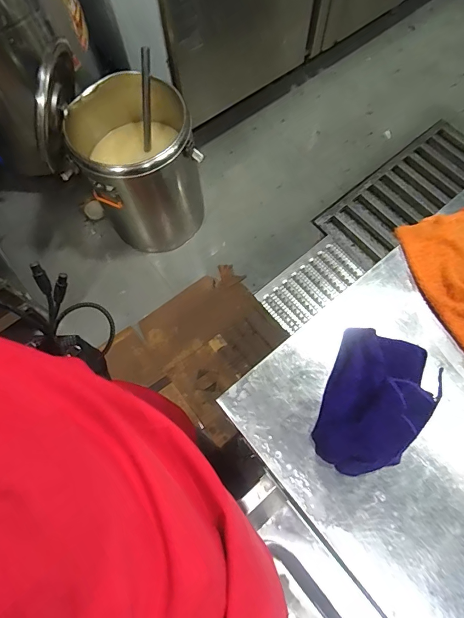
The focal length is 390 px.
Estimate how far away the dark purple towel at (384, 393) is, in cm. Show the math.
Endpoints: (398, 339), (350, 476)
Actual size ≈ 19.6 cm
Size in pixels = √((398 - 350)² + (476 - 339)²) = 145 px
Depth = focal length × actual size / size in pixels = 390 × 19.6 / 145 = 52.7 cm
